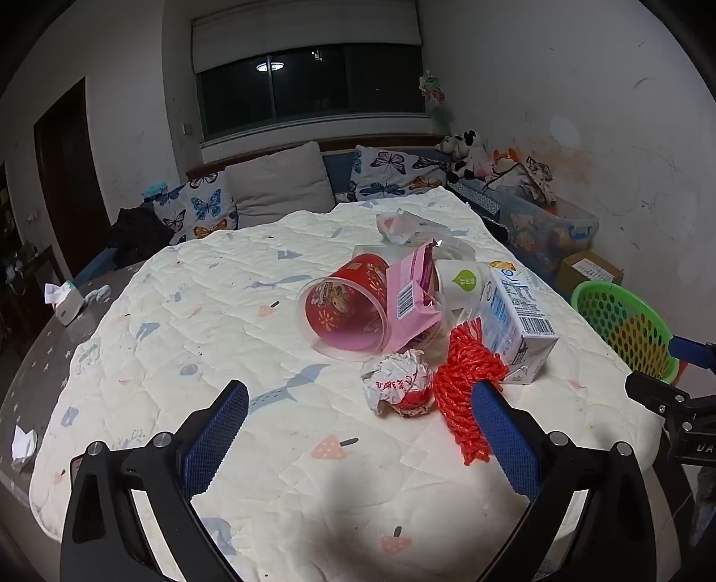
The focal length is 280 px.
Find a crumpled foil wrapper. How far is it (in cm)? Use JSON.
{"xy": [398, 385], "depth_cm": 19.5}
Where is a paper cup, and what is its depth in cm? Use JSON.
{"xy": [461, 280], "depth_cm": 27.4}
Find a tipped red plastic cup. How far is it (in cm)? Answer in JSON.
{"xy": [349, 309], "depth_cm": 30.4}
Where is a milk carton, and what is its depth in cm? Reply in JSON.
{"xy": [515, 318], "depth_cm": 20.3}
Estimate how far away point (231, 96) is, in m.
1.724
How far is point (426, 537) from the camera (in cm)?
13.1
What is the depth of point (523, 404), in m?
0.205
